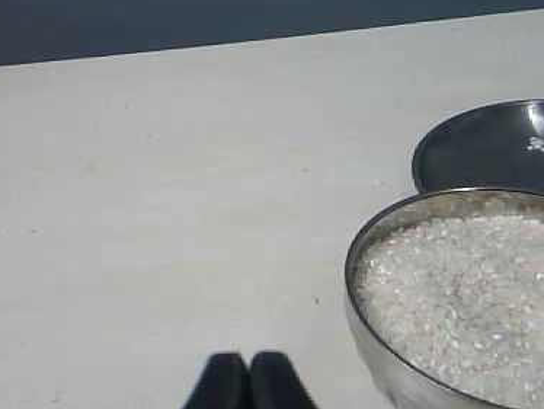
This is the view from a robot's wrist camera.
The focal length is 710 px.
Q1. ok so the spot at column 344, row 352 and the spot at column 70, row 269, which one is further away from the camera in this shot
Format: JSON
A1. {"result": "spot at column 70, row 269"}

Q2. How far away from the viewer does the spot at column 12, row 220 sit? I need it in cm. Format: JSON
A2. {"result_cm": 44.7}

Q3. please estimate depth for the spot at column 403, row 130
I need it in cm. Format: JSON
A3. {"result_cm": 53.4}

